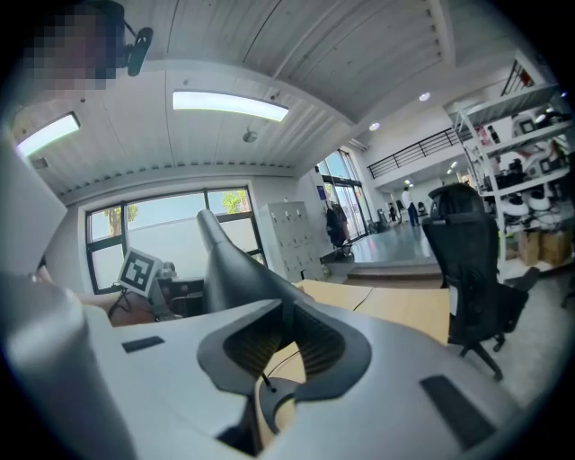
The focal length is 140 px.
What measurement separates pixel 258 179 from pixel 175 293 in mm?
2965

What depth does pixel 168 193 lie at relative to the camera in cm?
201.6

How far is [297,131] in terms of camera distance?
1.98 meters

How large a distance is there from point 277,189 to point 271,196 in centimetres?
25.0

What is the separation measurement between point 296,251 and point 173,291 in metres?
2.29

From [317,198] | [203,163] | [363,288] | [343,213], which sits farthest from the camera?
[317,198]

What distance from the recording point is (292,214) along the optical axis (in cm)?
255.2

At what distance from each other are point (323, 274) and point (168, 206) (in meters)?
3.43

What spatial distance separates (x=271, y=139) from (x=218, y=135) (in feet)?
2.87

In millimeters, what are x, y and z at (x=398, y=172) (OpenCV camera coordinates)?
(4173, -2315, 4078)

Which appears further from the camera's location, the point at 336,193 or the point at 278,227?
the point at 336,193

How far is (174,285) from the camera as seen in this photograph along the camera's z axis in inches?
6.67

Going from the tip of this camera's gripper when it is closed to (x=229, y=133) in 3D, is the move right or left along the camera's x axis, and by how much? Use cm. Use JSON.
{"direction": "left", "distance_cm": 85.8}

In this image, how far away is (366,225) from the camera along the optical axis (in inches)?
190.25

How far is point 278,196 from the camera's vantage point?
298.8cm

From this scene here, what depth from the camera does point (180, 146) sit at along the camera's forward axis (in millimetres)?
1456

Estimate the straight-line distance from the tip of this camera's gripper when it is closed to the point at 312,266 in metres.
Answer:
2.56

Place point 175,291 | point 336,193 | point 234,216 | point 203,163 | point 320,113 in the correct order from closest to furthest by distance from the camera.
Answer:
1. point 175,291
2. point 320,113
3. point 203,163
4. point 234,216
5. point 336,193

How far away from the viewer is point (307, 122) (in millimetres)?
1806

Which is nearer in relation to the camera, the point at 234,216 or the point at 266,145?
the point at 266,145

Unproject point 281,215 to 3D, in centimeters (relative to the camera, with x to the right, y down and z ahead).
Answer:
(-13.2, -33.2, 242.0)

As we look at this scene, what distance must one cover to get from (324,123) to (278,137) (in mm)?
837

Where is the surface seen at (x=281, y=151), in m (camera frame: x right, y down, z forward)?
(-0.145, -1.631, 2.439)

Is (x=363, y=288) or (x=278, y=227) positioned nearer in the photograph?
(x=363, y=288)

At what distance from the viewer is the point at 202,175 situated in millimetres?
2106

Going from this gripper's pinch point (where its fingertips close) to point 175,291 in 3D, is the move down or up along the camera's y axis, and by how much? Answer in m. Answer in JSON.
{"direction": "down", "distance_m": 0.040}

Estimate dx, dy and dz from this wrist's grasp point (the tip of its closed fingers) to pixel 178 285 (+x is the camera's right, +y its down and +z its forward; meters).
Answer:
(-0.169, 0.029, 0.066)
